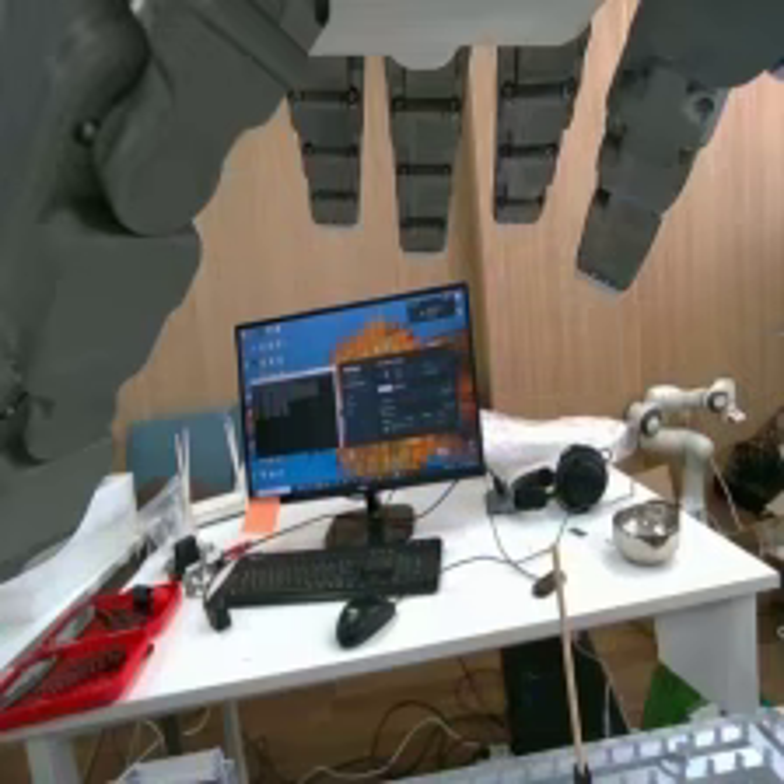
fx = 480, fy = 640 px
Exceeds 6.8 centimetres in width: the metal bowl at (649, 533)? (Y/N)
Y.
